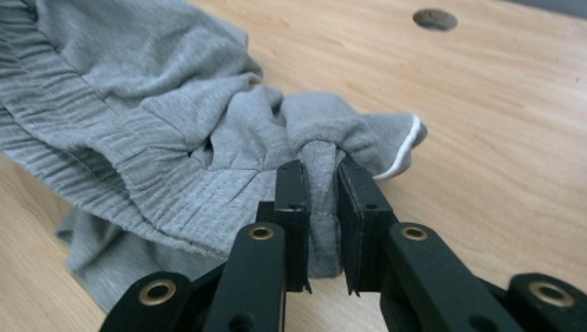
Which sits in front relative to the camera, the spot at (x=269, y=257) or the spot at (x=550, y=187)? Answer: the spot at (x=269, y=257)
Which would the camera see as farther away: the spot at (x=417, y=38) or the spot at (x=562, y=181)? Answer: the spot at (x=417, y=38)
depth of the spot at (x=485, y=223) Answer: approx. 20.0 centimeters
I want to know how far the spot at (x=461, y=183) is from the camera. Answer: approx. 21.8 centimeters
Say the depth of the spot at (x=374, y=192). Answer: approx. 8.1 centimeters
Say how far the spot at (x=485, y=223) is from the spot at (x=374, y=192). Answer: approx. 16.3 centimeters
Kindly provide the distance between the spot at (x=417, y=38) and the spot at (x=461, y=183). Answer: approx. 18.6 centimeters
